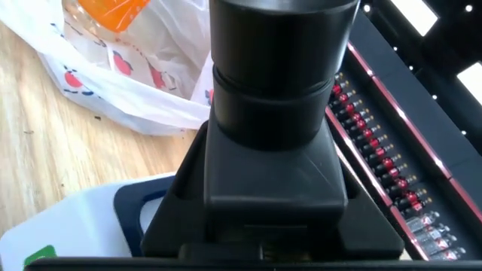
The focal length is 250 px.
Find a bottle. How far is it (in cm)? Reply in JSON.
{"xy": [419, 222], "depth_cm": 159.3}
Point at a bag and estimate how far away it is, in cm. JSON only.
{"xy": [164, 41], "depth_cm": 44.9}
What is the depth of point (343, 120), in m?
1.872
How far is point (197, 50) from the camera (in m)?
0.443
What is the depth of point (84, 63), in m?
0.207
